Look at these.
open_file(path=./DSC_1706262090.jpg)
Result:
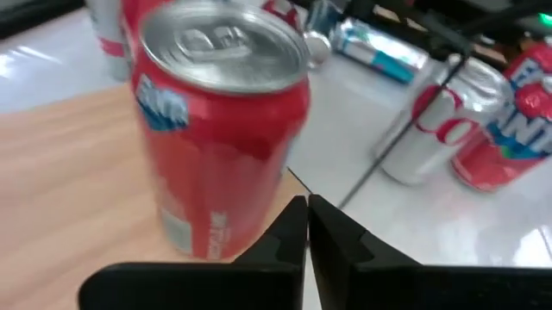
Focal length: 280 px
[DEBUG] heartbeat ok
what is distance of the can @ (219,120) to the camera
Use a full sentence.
The can @ (219,120) lies at roughly 0.082 meters from the camera.
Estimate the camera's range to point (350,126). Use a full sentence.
The camera depth at point (350,126) is 0.341 meters.
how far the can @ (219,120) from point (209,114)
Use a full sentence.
Going straight from the can @ (219,120) to point (209,114) covers 0.004 meters.
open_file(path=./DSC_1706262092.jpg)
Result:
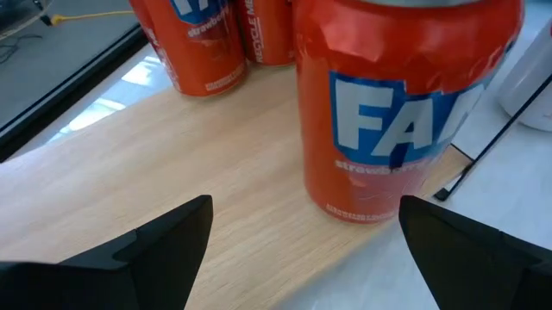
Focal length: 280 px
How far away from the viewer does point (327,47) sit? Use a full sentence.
The camera depth at point (327,47) is 0.075 meters.
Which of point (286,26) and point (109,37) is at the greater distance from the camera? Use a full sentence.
As for point (286,26) and point (109,37), the farther away is point (109,37).
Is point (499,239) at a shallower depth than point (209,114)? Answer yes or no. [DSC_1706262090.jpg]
No
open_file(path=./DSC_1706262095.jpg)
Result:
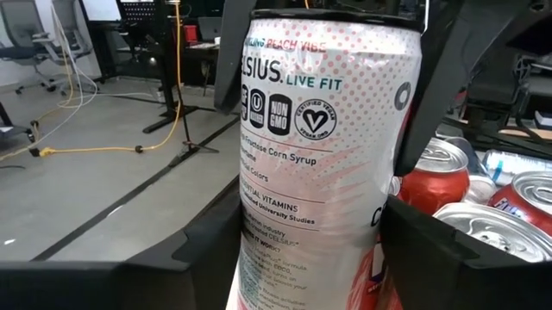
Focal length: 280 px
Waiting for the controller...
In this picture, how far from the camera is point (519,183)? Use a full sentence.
From where the picture was taken, point (519,183) is about 0.163 meters away.
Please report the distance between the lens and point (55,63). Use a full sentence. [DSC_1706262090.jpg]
Point (55,63) is at a depth of 0.295 meters.
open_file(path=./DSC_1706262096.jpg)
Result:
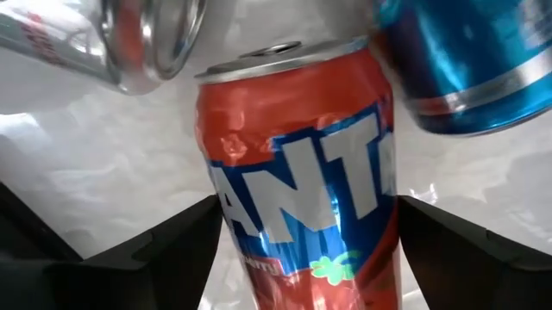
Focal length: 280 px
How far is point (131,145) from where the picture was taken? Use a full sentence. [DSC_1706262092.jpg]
In camera coordinates, point (131,145) has a depth of 0.206 meters.
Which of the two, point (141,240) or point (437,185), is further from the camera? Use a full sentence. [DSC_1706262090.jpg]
Out of point (141,240) and point (437,185), the one further from the camera is point (437,185).
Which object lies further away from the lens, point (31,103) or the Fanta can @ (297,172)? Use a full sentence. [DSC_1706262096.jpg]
Of point (31,103) and the Fanta can @ (297,172), the camera is farther from point (31,103).
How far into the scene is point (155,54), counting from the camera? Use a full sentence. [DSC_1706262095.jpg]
Point (155,54) lies at roughly 2.108 meters from the camera.
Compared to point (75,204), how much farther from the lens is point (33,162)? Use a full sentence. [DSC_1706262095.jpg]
The depth gap between point (75,204) and the farther point (33,162) is 0.449 meters.
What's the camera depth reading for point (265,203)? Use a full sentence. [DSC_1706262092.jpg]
The camera depth at point (265,203) is 0.164 meters.
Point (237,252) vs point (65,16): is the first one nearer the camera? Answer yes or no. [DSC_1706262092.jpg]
Yes
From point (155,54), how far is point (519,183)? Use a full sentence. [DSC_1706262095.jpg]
Point (519,183) lies at a distance from point (155,54) of about 2.362 meters.
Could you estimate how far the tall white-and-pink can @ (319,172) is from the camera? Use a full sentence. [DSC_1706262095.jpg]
The z-distance from the camera to the tall white-and-pink can @ (319,172) is 0.075 meters.
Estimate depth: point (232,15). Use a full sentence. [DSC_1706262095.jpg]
Point (232,15) appears at a camera distance of 0.104 meters.
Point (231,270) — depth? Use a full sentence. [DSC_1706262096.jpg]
The range from the camera to point (231,270) is 0.166 meters.
